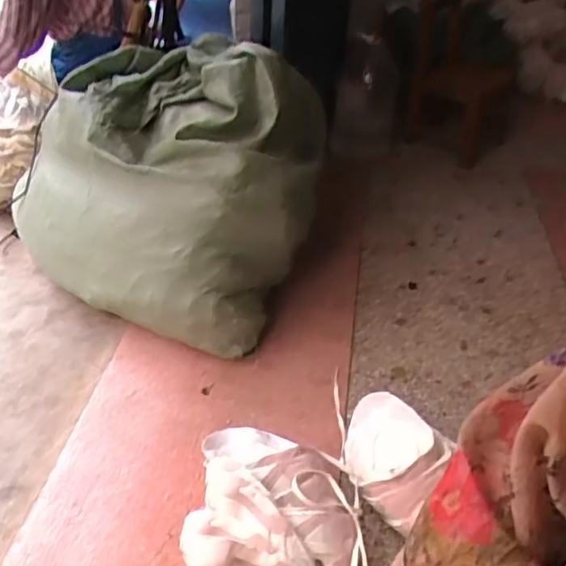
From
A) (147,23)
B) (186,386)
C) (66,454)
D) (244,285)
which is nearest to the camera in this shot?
(66,454)

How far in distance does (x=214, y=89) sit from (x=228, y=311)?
458 millimetres

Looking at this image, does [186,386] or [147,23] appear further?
[147,23]

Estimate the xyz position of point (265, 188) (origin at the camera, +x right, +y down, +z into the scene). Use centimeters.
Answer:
(-3.7, -20.1, 122.0)

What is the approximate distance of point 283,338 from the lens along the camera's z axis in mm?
1321

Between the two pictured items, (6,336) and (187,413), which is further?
(6,336)

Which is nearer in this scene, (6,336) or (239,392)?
(239,392)

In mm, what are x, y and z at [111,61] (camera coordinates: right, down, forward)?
(-408, -528, 1361)

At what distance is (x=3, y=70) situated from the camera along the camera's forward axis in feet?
4.846

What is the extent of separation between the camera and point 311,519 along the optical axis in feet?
2.725

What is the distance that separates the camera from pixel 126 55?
1341 millimetres

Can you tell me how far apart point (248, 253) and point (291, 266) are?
148mm

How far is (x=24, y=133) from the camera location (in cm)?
149.6

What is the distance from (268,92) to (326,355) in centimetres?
58.7

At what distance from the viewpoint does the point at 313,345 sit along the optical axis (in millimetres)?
1319

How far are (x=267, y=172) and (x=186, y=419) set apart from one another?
529 millimetres

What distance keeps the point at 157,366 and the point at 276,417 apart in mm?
271

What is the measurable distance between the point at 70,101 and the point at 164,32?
400 millimetres

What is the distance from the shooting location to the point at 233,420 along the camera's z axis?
1135 mm

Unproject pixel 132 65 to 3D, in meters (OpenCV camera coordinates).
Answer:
(-0.354, -0.512, 1.345)

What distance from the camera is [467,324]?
4.619 ft

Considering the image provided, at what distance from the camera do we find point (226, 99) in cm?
114.7

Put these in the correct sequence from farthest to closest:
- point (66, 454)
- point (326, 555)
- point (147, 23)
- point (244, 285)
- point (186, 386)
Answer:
point (147, 23)
point (244, 285)
point (186, 386)
point (66, 454)
point (326, 555)
